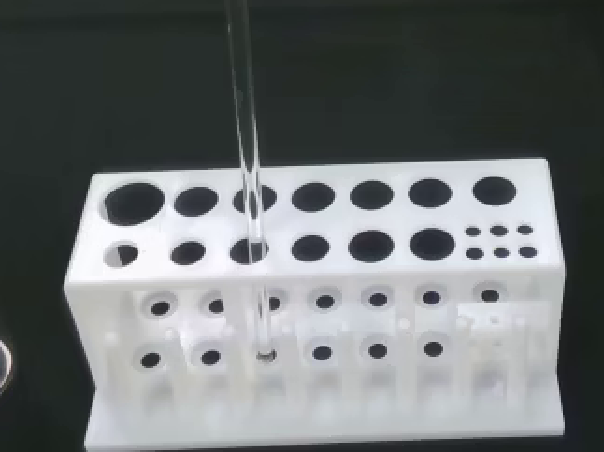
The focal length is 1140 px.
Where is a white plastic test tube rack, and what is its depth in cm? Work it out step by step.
Location: (412, 277)
Opposite edges: (74, 313), (562, 295)
Span in the image = √((562 − 74)² + (313 − 295)²) = 488 px
Real span ≈ 22.6 cm
Depth = focal length × real span / span in the image = 1140 × 22.6 / 488 = 52.8 cm
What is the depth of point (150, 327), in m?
0.543
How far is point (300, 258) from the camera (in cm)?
54.9
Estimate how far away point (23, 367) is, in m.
0.588
